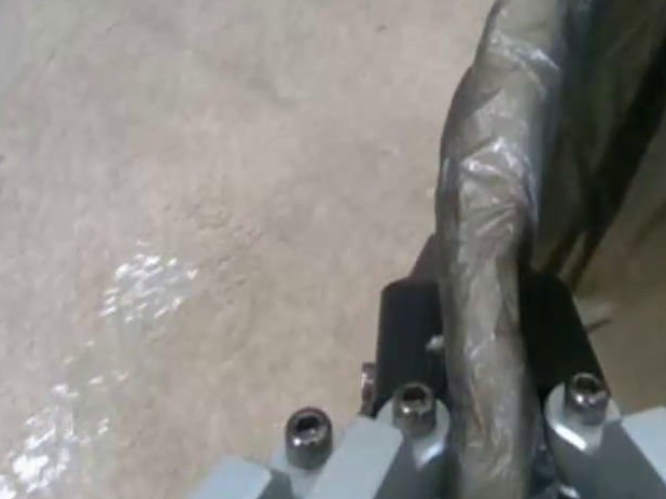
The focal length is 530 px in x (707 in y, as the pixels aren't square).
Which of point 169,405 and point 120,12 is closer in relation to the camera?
point 169,405

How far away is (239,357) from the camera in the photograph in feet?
1.045

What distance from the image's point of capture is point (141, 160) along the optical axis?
14.32 inches

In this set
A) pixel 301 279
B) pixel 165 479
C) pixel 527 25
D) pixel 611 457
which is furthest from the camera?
pixel 301 279

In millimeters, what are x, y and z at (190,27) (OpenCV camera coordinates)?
(-103, -122, 407)

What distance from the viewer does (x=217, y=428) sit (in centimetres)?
30.0

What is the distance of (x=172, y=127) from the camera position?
0.374 meters

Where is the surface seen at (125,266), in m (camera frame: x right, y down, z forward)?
(-0.123, 0.008, 0.335)

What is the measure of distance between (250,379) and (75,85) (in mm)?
200

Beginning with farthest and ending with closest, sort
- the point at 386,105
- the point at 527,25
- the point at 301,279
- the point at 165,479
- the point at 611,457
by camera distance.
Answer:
the point at 386,105, the point at 301,279, the point at 165,479, the point at 527,25, the point at 611,457

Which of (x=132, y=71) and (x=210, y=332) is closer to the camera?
(x=210, y=332)

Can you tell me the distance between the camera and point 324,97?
394 mm

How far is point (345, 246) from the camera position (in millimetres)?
351

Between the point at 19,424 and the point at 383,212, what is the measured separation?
0.744 ft

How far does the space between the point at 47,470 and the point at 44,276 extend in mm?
87

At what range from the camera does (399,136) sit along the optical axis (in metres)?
0.386

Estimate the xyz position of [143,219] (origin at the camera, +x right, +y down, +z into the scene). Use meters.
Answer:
(-0.116, -0.014, 0.348)

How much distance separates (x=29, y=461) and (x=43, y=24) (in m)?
0.234

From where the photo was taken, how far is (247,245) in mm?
347

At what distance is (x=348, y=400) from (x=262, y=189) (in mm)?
123

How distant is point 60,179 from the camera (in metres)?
0.355

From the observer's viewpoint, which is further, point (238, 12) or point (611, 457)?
point (238, 12)

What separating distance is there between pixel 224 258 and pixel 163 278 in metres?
0.037
